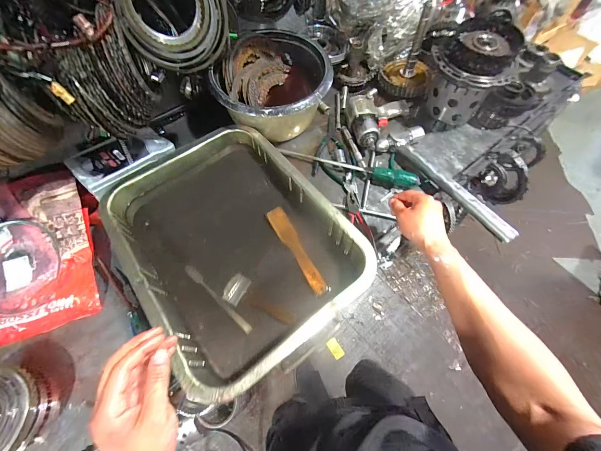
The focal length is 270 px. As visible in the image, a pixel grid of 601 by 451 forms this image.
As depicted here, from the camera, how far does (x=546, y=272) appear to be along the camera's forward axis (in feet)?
4.598

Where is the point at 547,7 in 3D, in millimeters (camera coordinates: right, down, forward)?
(856, -754, 946)

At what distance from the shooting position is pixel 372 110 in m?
0.732

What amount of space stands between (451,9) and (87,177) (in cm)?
107.4

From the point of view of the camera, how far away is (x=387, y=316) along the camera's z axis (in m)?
1.386

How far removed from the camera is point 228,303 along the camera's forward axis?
524 millimetres

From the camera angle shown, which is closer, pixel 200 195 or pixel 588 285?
pixel 200 195

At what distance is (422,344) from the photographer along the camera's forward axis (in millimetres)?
1361

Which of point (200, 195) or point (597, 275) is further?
point (597, 275)

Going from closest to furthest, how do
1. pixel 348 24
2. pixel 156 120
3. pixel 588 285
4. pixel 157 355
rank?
pixel 157 355 → pixel 156 120 → pixel 348 24 → pixel 588 285

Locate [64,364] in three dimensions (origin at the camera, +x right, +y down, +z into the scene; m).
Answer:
(-0.516, 0.304, 0.597)

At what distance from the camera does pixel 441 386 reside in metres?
1.265

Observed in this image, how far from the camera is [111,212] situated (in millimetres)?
565

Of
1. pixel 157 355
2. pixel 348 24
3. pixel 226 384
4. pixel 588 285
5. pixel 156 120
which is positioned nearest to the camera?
pixel 157 355

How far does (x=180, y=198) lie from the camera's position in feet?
2.165

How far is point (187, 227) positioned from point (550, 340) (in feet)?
5.590

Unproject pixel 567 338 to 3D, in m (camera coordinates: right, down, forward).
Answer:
(1.261, 0.536, 1.291)

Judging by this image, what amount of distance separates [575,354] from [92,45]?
201.5 centimetres

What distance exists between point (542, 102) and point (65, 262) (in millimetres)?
1331

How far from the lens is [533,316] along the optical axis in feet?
4.456

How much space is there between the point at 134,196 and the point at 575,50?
2827 mm

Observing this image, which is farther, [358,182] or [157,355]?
[358,182]

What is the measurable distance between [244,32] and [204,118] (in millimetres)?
265
